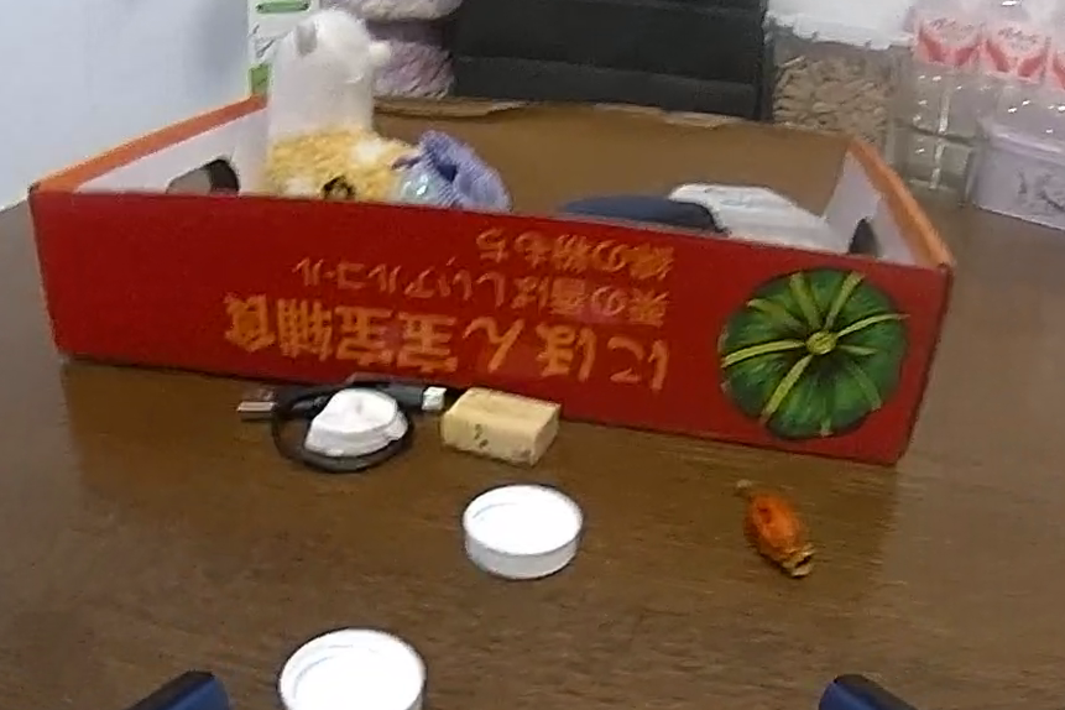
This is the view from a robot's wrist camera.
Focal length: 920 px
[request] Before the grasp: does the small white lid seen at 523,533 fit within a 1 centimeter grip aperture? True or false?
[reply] false
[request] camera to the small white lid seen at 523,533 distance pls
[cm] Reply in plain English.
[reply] Depth: 24 centimeters.
